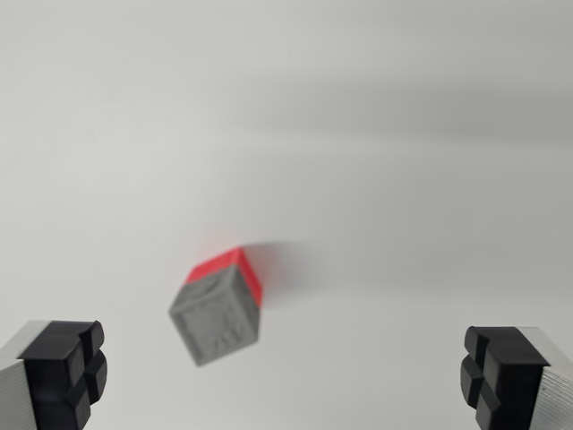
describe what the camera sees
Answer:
A small block with a grey face and red sides sits on a plain pale surface, with black gripper fingertips at the lower left and right edges.
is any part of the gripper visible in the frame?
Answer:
yes, both fingertips
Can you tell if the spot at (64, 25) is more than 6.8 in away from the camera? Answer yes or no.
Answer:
yes
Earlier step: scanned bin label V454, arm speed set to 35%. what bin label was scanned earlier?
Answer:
V454
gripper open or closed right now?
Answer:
open
